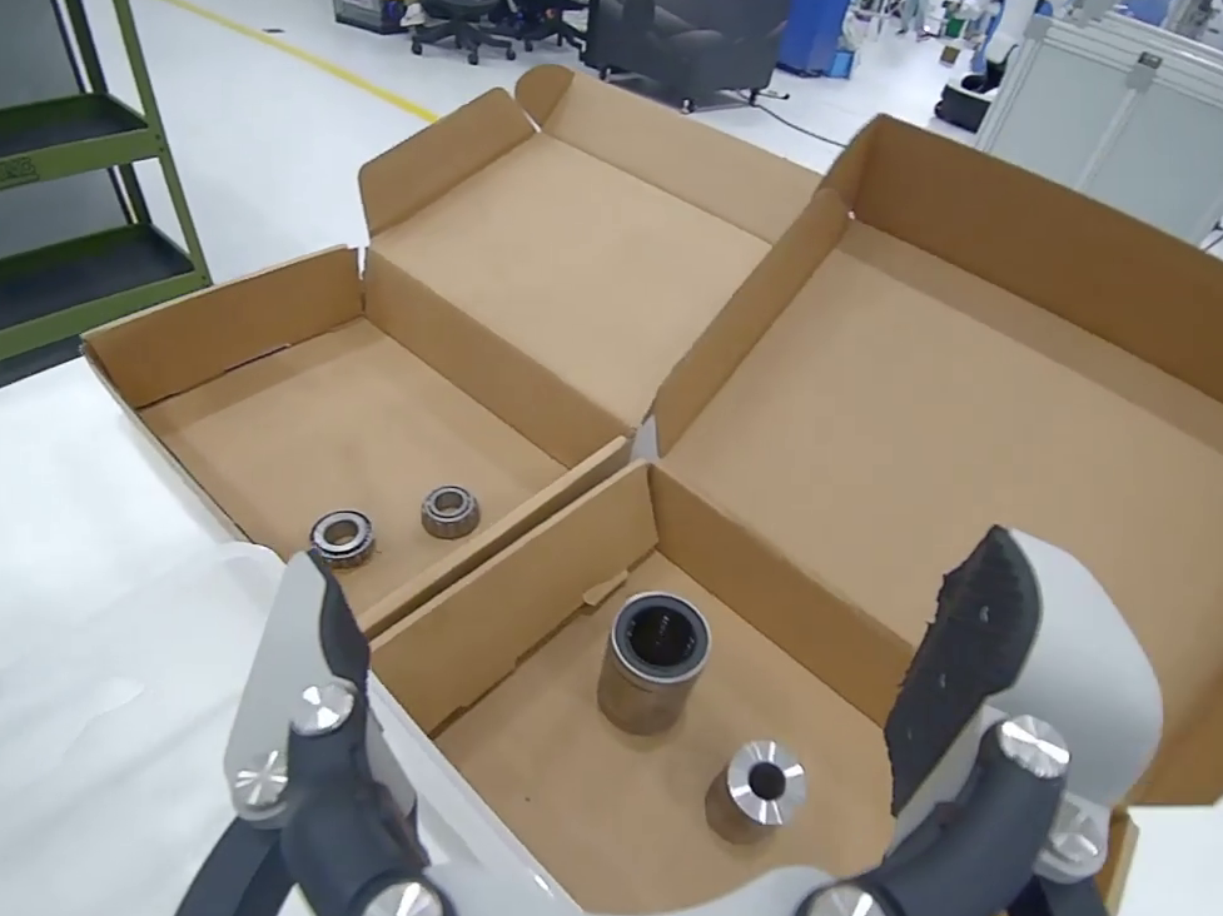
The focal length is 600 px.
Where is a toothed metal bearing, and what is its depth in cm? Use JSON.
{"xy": [341, 537], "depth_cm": 38.5}
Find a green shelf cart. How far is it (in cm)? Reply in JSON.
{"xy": [35, 303], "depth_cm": 117.2}
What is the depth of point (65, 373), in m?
0.445
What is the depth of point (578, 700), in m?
0.340
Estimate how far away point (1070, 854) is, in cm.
7.4
